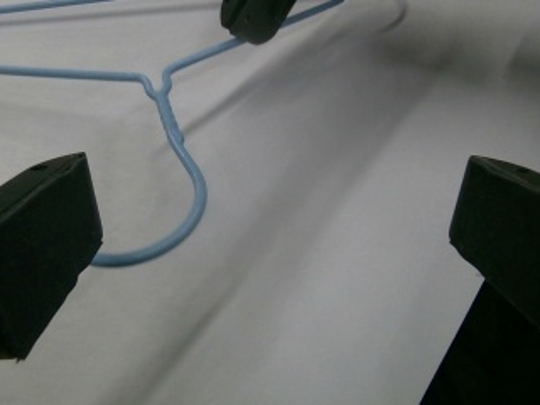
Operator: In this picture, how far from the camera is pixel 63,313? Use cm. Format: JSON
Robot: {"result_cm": 14.6}
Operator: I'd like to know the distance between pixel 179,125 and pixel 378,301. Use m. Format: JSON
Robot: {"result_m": 0.135}
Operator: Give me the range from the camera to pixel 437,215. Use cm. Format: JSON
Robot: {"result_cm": 19.8}
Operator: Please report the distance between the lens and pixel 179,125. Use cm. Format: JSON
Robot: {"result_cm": 19.9}
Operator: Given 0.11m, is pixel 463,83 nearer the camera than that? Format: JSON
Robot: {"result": false}
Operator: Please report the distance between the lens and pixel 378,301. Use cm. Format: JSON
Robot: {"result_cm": 17.0}
